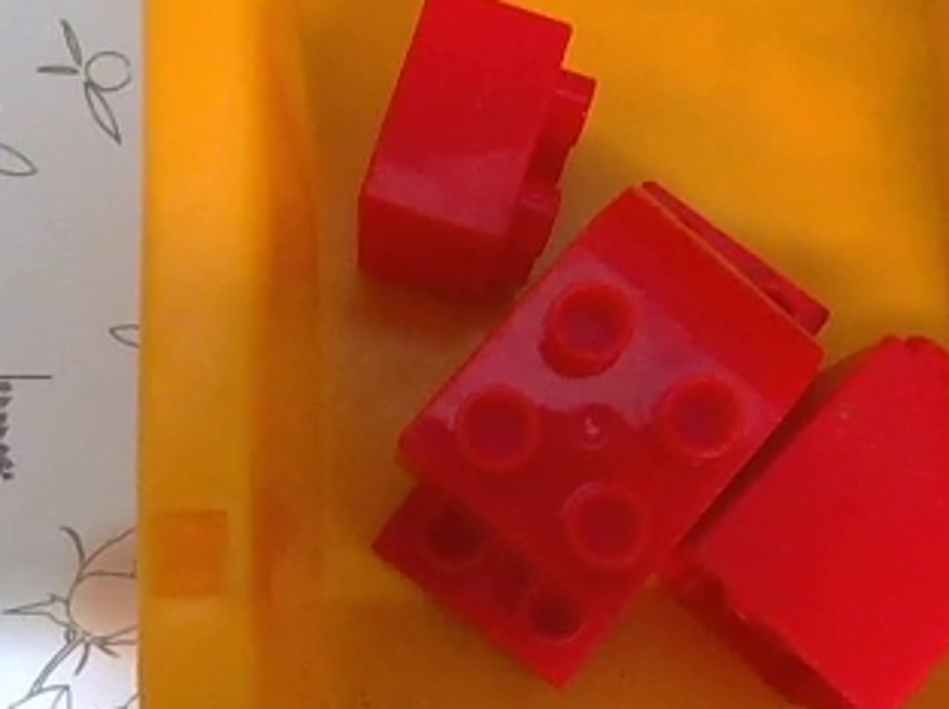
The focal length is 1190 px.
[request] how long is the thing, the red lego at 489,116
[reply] 4.0 cm
